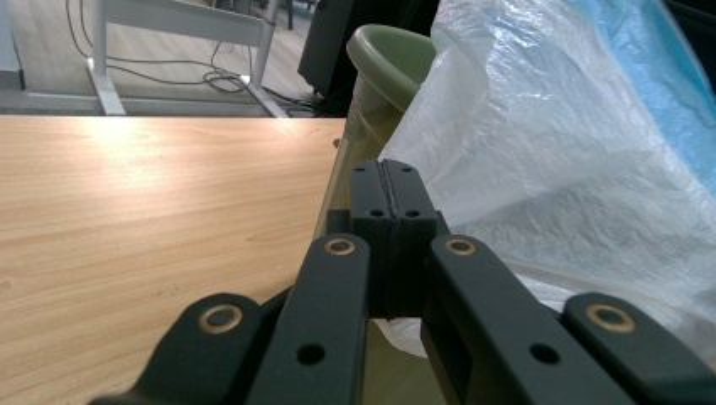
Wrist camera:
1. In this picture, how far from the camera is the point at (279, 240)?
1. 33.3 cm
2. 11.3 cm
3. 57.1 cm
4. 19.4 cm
1
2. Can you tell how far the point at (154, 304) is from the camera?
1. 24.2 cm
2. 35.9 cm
1
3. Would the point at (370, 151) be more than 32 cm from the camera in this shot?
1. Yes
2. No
2
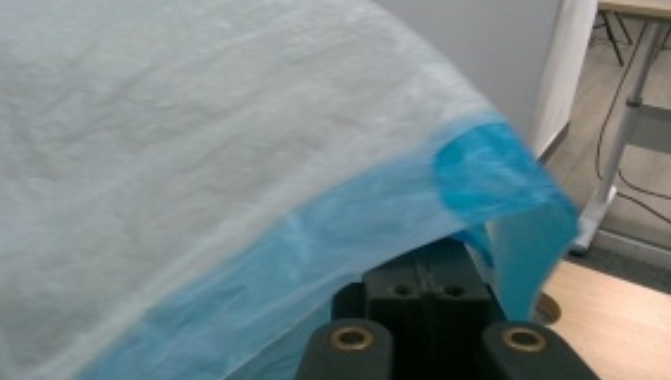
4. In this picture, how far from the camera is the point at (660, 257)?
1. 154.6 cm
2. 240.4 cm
1
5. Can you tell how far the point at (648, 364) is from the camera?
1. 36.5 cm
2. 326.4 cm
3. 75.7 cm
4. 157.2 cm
1
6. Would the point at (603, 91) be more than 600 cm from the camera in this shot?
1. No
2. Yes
1
